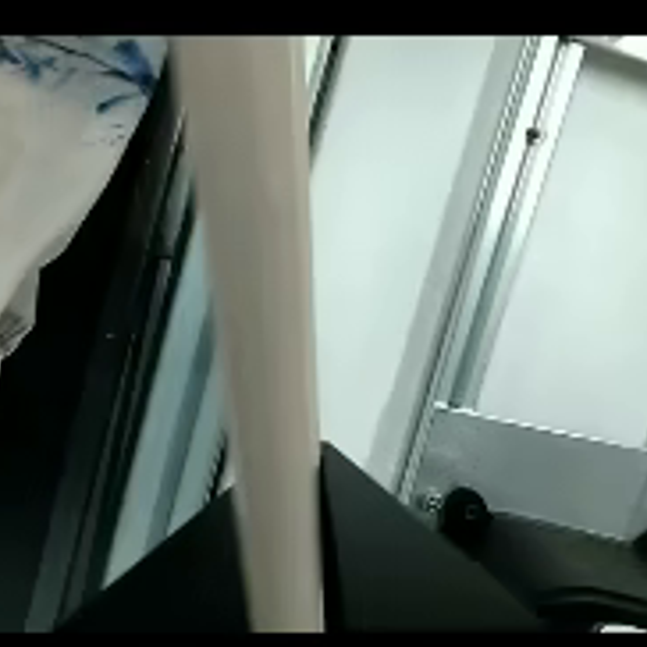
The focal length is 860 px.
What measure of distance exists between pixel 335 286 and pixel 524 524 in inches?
5.24

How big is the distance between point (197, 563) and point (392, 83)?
30.7cm

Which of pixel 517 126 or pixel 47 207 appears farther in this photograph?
pixel 517 126

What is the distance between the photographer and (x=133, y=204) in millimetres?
342

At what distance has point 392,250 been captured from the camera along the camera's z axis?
1.199ft

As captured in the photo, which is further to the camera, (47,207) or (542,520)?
(542,520)

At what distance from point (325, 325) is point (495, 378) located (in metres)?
0.079

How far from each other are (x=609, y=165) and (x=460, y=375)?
0.111 metres

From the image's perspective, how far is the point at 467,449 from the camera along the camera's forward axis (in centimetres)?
37.2

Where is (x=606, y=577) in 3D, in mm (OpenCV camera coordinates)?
(109, 98, 331)

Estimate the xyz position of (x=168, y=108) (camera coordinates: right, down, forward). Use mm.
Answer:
(-61, -85, 338)

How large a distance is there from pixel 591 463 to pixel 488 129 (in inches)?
6.08

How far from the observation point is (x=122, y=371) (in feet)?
1.153

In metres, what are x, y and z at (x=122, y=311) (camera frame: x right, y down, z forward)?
(-0.082, -0.005, 0.348)

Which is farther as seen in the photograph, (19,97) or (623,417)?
(623,417)

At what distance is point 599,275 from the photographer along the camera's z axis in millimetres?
383

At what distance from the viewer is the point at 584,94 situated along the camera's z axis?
1.205ft

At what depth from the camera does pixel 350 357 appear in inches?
14.47

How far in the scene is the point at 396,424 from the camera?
0.375 metres

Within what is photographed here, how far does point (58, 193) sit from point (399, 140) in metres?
0.143

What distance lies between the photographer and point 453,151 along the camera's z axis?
0.366 meters
